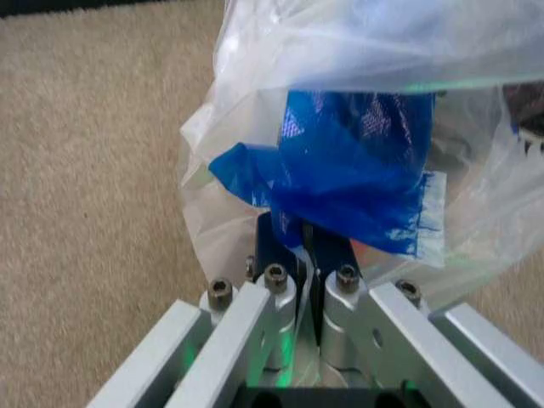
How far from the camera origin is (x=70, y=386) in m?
0.288

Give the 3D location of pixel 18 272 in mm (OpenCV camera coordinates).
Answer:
(-295, 58, 323)

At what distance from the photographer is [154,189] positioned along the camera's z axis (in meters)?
0.371

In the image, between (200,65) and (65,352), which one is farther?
(200,65)

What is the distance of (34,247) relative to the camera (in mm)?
334

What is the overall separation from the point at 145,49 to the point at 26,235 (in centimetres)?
25.9

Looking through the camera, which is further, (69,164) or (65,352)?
(69,164)

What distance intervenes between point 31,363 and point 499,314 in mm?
543

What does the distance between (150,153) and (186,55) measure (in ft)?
0.475

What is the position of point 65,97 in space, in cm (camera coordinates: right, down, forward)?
(-29.9, -11.9, 40.2)

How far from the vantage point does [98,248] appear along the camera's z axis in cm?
33.9

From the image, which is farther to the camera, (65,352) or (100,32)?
(100,32)

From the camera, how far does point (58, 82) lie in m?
0.409

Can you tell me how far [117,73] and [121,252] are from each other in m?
0.219

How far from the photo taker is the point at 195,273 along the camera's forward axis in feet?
1.113

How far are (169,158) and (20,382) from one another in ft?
0.795

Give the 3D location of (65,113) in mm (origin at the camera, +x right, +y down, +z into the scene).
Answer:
(-293, -100, 395)

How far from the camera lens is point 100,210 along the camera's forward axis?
356 millimetres

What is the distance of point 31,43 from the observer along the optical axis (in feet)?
1.391

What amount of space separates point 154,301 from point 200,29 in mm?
342

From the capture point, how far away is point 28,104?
0.393 m
